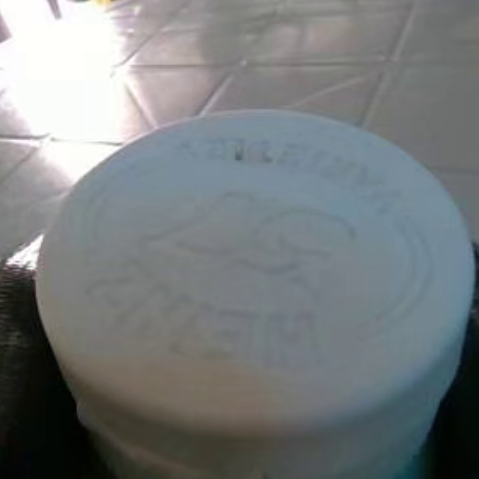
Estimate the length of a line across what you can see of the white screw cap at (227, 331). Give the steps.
Physical span ≈ 3.9 cm
Opposite edges: (73, 393), (470, 236)
Span in the image = sqrt((470 - 73)^2 + (393 - 236)^2) = 427 px
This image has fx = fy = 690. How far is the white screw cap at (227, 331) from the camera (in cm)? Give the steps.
Distance from the camera = focal length * physical span / span in the image = 690 * 3.9 / 427 = 6.3 cm
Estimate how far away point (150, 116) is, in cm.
45.6
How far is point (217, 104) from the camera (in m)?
0.44
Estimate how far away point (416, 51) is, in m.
0.43
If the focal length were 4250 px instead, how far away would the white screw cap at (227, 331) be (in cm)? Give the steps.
Distance from the camera = focal length * physical span / span in the image = 4250 * 3.9 / 427 = 38.8 cm
